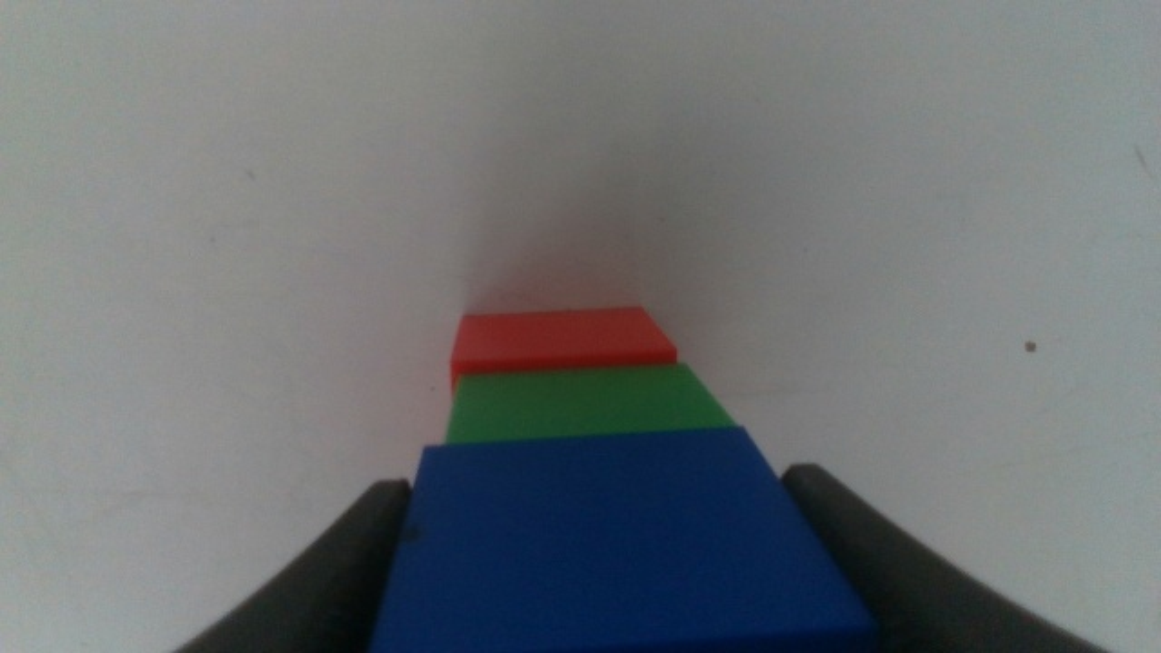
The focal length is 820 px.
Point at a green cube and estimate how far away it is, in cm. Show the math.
Location: (650, 398)
Endpoints: (452, 410), (709, 394)
Size in pixels = √((709 - 452)² + (410 - 394)²) = 257 px
Physical size ≈ 5.8 cm
Depth = focal length × physical size / size in pixels = 820 × 5.8 / 257 = 18.5 cm
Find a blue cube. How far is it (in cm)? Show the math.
Location: (623, 543)
Endpoints: (401, 540), (817, 540)
Size in pixels = 817 - 401 = 416 px
Physical size ≈ 5.3 cm
Depth = focal length × physical size / size in pixels = 820 × 5.3 / 416 = 10.4 cm
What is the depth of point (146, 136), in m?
0.198
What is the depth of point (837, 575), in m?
0.096
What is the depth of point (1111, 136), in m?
0.225
